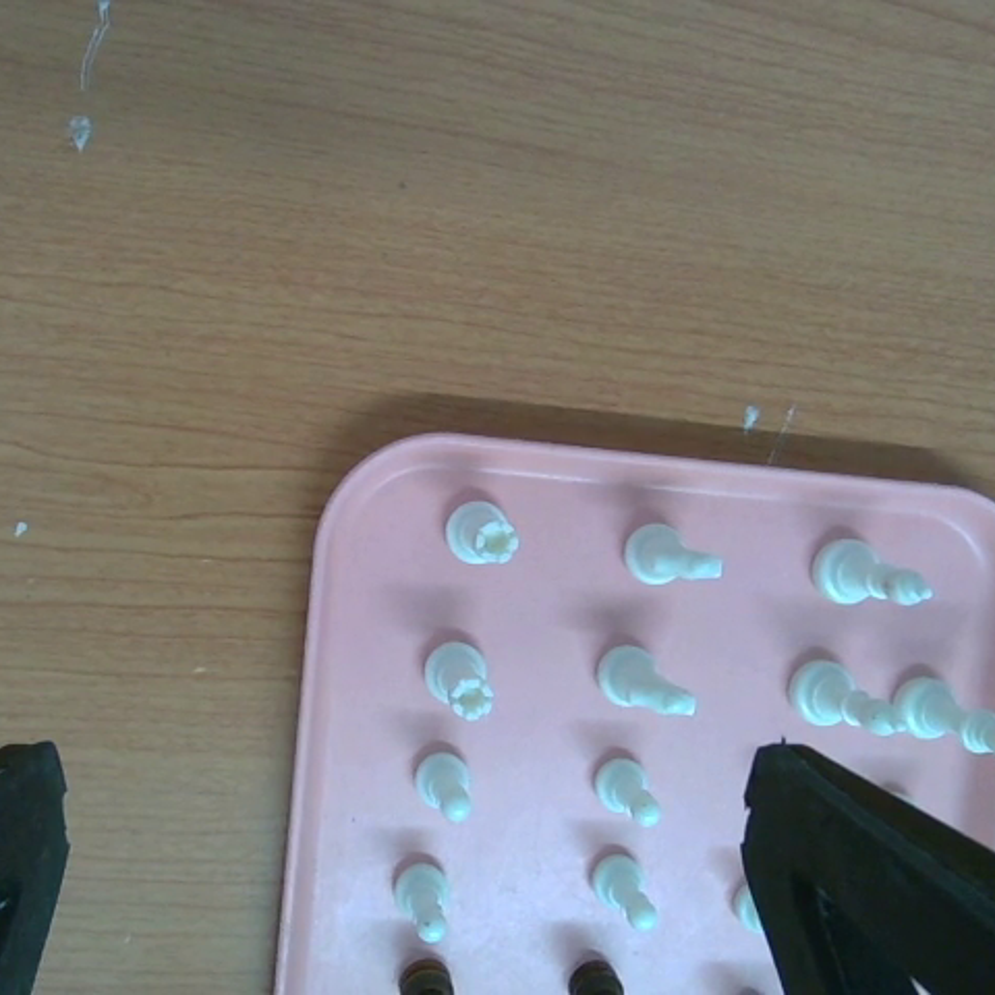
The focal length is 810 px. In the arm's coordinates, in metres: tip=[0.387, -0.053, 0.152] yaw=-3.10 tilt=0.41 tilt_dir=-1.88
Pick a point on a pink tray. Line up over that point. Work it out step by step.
Pink tray: pixel (392, 595)
Spot straight below the gripper: (336, 598)
Offset right in the picture ≈ 0.016 m
Offset up in the picture ≈ 0.000 m
Picture right, in the arm's axes = (cos(yaw), sin(yaw)) = (cos(-3.10), sin(-3.10)) = (-0.999, -0.042)
Picture up, in the arm's axes = (-sin(yaw), cos(yaw)) = (0.042, -0.999)
Move = offset right × picture right + offset up × picture up = 0.016 × (-0.999, -0.042) + 0.000 × (0.042, -0.999) = (-0.016, -0.001) m
New position = tip + move = (0.387, -0.053) + (-0.016, -0.001) = (0.371, -0.054) m
Length of the move = √((-0.016)² + (-0.001)²) = 0.016 m
Lined up before the move (within 0.02 m)? 0.016 < 0.02, so yes
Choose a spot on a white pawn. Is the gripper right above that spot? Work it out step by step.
White pawn: pixel (853, 575)
Spot straight below the gripper: (336, 598)
Offset right in the picture ≈ 0.155 m
Offset up in the picture ≈ 0.005 m
Picture right, in the arm's axes = (cos(yaw), sin(yaw)) = (cos(-3.10), sin(-3.10)) = (-0.999, -0.042)
Picture up, in the arm's axes = (-sin(yaw), cos(yaw)) = (0.042, -0.999)
Move = offset right × picture right + offset up × picture up = 0.155 × (-0.999, -0.042) + 0.005 × (0.042, -0.999) = (-0.155, -0.012) m
New position = tip + move = (0.387, -0.053) + (-0.155, -0.012) = (0.232, -0.065) m
Length of the move = √((-0.155)² + (-0.012)²) = 0.155 m
Lined up (within 0.02 m)? 0.155 ≥ 0.02, so no
